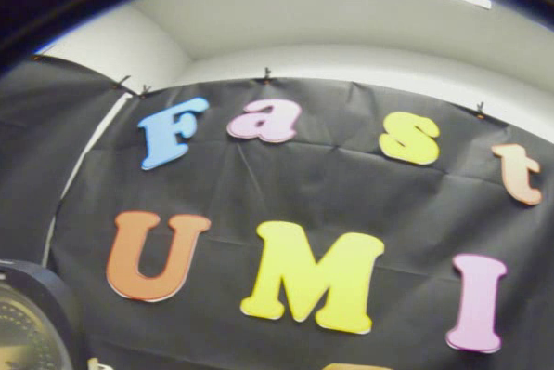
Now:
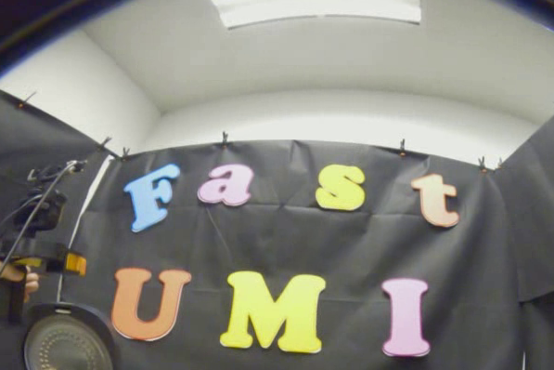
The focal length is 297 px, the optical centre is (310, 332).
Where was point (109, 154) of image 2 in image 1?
[125, 92]
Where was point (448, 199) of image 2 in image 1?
[531, 174]
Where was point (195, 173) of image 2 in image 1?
[227, 107]
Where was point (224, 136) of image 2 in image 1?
[266, 72]
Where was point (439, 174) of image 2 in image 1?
[521, 145]
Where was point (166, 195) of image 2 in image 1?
[189, 130]
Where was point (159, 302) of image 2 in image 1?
[167, 253]
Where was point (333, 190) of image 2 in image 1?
[401, 138]
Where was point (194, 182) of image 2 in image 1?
[225, 116]
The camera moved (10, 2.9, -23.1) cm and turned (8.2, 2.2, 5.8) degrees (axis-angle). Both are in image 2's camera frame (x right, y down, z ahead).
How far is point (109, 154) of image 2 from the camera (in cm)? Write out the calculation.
Same point in image 1: (125, 92)
Lens distortion: too large to triangulate
Depth by eye ≈ 100.1 cm
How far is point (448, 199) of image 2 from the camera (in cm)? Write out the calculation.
Same point in image 1: (531, 174)
Lens distortion: too large to triangulate
Depth by eye ≈ 103.6 cm
